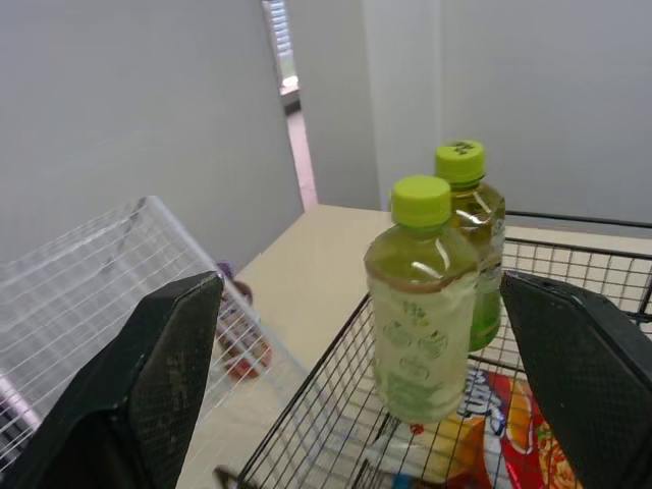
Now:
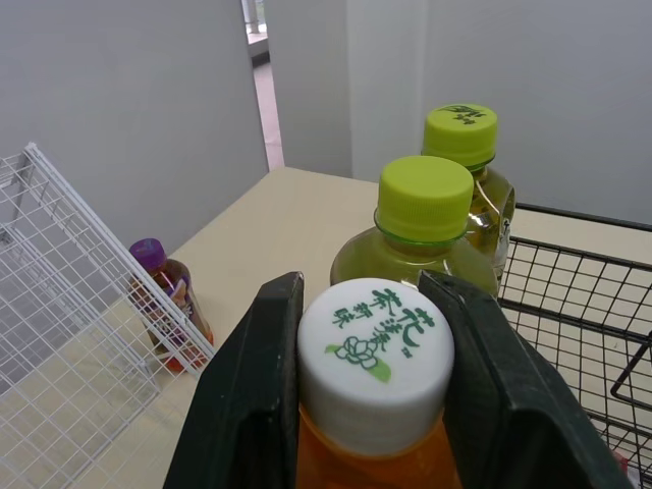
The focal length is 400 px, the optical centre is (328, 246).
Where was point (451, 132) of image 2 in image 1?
[452, 160]
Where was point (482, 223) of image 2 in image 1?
[477, 221]
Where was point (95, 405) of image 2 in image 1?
hidden
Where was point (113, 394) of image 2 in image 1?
hidden
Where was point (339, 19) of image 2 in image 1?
[362, 73]
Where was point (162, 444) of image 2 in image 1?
[234, 436]
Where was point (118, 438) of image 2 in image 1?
[197, 432]
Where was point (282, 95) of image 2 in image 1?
[314, 141]
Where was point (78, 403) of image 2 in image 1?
hidden
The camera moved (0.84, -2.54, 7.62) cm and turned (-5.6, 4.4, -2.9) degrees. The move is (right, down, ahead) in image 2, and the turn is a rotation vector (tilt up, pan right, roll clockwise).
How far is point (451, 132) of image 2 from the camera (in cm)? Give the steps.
Match in image 1: (452, 160)
Lens distortion: small
Without the rotation = (452, 160) rotated by (5.6, -4.4, 2.9) degrees = (427, 126)
Shift in x = 427 - 451 = -24 px
Pixels from centre = 427 - 328 = 99 px
Depth = (focal length · move right - pixels from centre · move ahead) / shift = (400 · 0.84 - 99 · 7.62) / (-24) = (336 - 754.38) / (-24) = -418.38 / (-24) = 17.4 cm
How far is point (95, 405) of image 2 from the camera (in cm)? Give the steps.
Match in image 1: hidden, so can't triangulate
Depth by eye ≈ 40.2 cm
